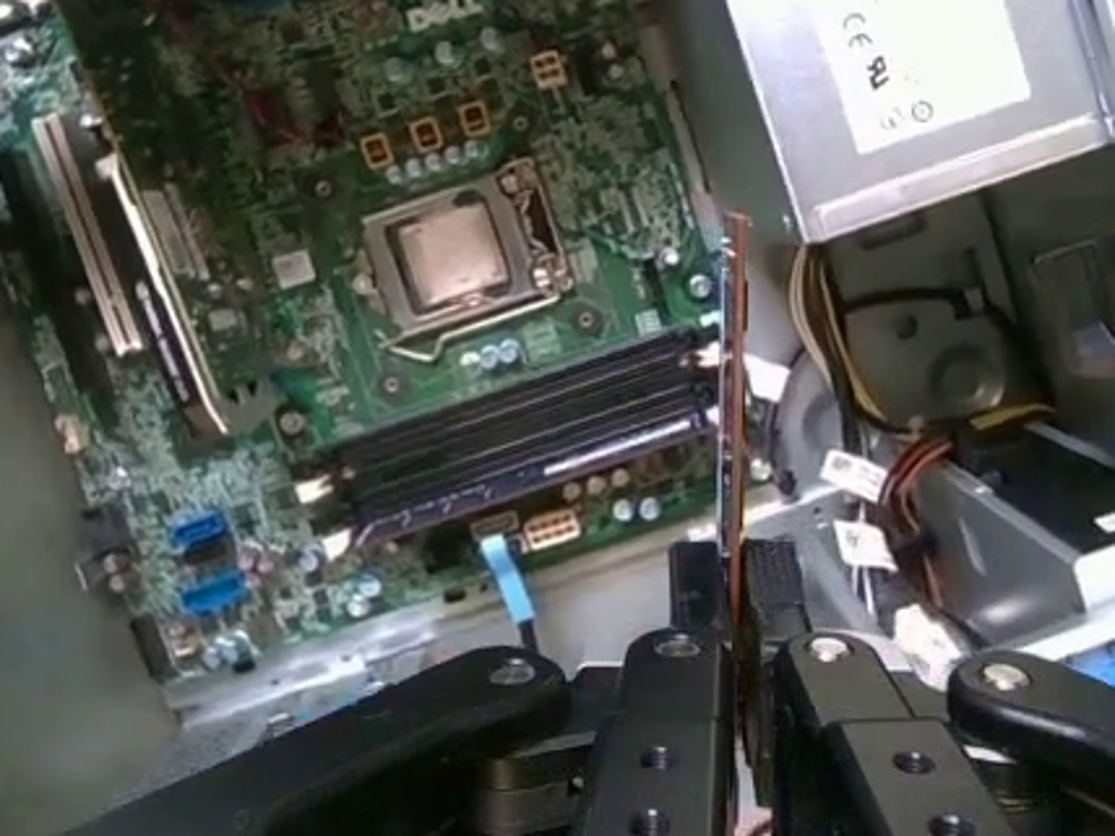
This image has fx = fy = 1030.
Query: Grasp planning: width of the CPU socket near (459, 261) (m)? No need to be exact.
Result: Best guess: 0.07 metres.
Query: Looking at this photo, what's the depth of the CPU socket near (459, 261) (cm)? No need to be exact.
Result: Depth: 37 centimetres.
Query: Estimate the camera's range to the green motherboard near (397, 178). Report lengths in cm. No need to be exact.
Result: It's about 37 centimetres away.
